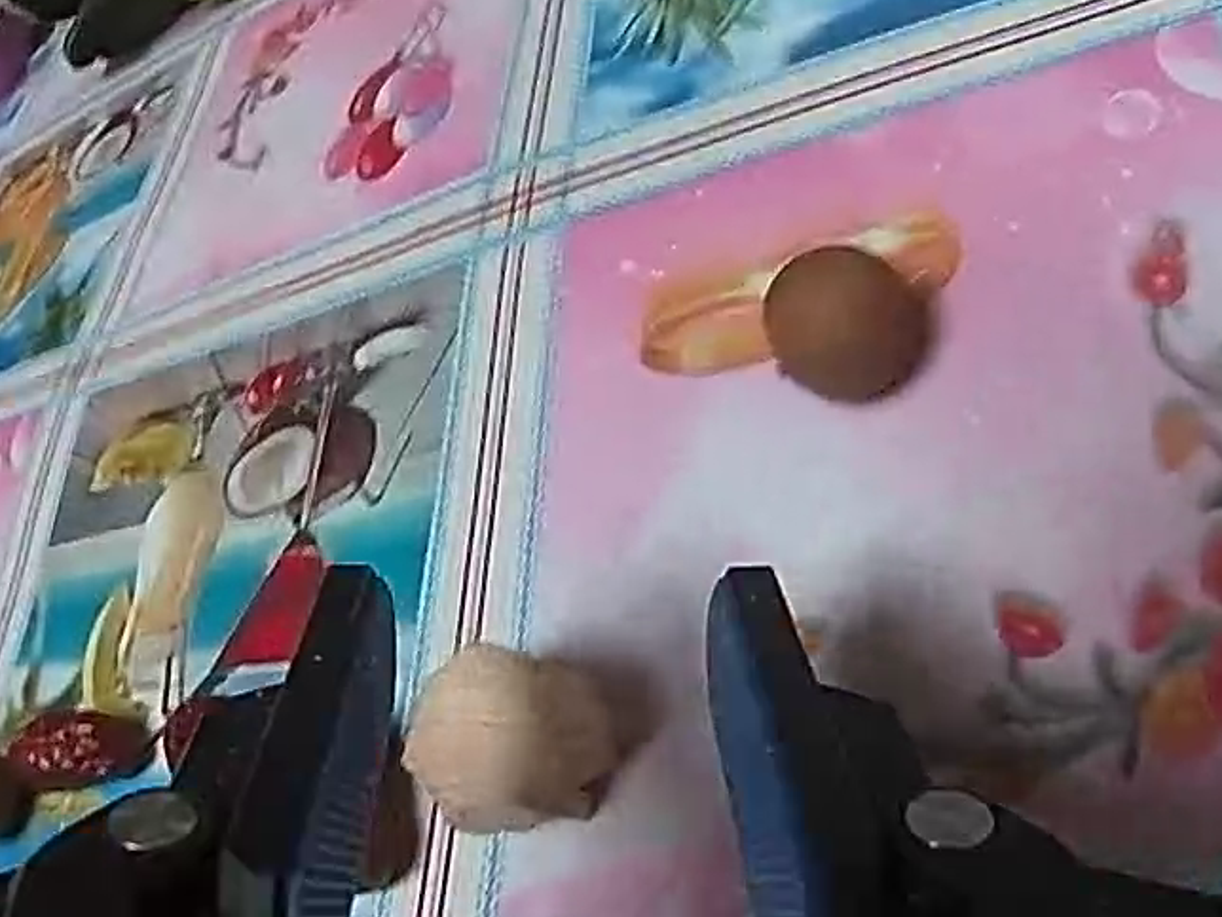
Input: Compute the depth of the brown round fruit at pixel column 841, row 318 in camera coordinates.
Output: 152 mm
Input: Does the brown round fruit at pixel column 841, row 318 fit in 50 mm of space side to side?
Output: yes
